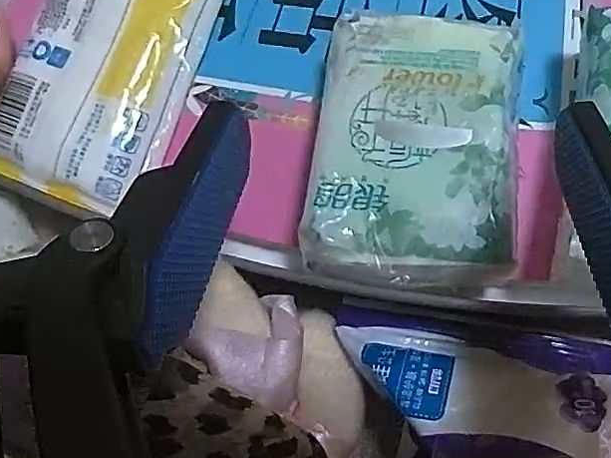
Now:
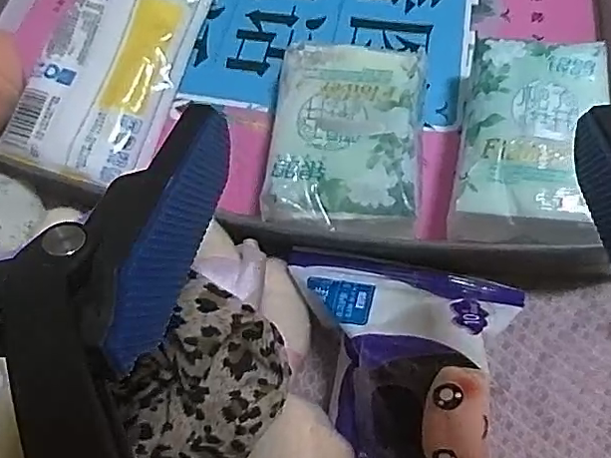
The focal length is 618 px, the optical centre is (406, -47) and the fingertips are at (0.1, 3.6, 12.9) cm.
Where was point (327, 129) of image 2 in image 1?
[391, 137]
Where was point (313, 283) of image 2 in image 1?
[370, 355]
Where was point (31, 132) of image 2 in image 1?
[15, 128]
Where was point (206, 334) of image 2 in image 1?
out of view
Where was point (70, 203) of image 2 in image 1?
[66, 217]
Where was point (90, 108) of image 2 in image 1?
[85, 98]
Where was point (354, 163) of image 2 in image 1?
[429, 188]
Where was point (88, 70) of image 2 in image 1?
[85, 48]
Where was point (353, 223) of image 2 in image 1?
[425, 270]
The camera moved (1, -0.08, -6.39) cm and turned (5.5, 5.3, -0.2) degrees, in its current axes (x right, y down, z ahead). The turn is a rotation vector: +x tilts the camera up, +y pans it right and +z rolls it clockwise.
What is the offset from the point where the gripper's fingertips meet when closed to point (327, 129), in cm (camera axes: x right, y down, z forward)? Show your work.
Same point in image 1: (391, 137)
Lens distortion: small
Without the rotation = (391, 137) rotated by (-5.5, -5.3, 0.2) degrees = (331, 205)
Parallax in y = 205 - 129 = 76 px
Pixels from centre = 205 - (-47) = 252 px
Depth = (focal length × move down - pixels from centre × move ahead) / parallax = (618 × (-0.08) - 252 × (-6.39)) / 76 = (-49.44 - (-1610.28)) / 76 = 1560.84 / 76 = 20.5 cm
Right of the camera ≈ -2.7 cm
Down from the camera ≈ 6.0 cm
From the fingertips = (right, down, depth) - fingertips = (-2.7, 6.0, 20.5) - (0.1, 3.6, 12.9) = (-2.8, 2.4, 7.6) cm
Between the fingers? no
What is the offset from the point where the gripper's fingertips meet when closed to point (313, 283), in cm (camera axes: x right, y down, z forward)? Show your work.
Same point in image 1: (370, 355)
Lens distortion: too large to triangulate
Depth ≈ 17.3 cm
Right of the camera ≈ -2.9 cm
Down from the camera ≈ 10.4 cm
From the fingertips = (right, down, depth) - fingertips = (-2.9, 10.4, 17.3) - (0.1, 3.6, 12.9) = (-3.0, 6.8, 4.4) cm
Between the fingers? no
